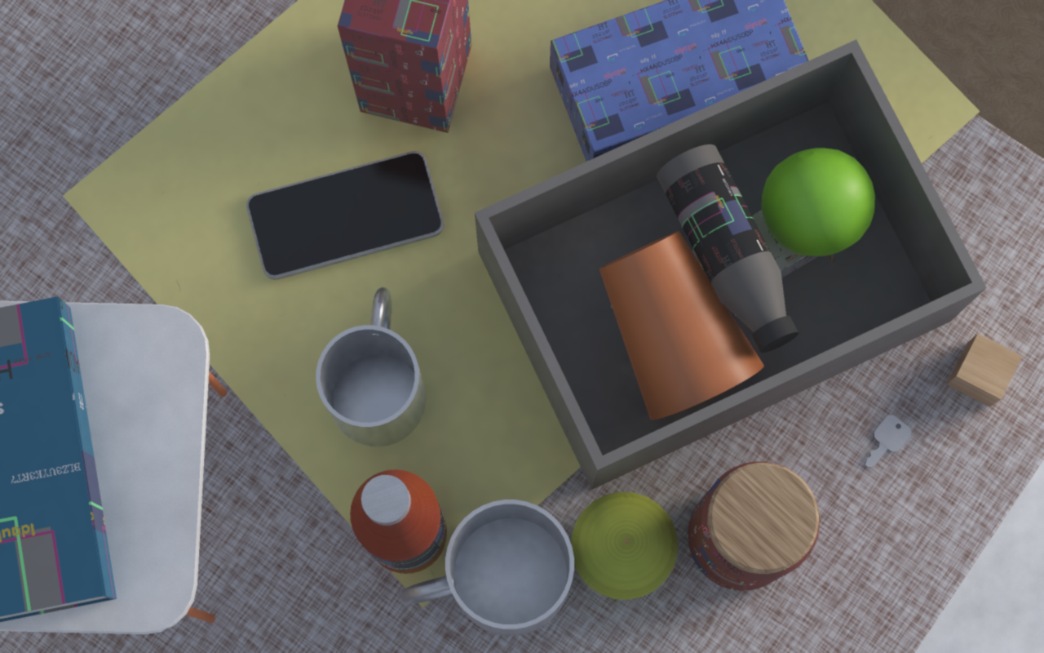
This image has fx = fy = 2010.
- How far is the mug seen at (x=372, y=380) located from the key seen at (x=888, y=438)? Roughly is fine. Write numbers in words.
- thirty-nine centimetres
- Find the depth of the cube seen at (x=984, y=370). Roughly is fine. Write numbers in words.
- one hundred forty-seven centimetres
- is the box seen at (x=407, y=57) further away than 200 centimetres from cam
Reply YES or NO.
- NO
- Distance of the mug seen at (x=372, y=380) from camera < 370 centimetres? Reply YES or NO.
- YES
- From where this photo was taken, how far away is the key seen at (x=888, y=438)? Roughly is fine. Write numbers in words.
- one hundred forty-nine centimetres
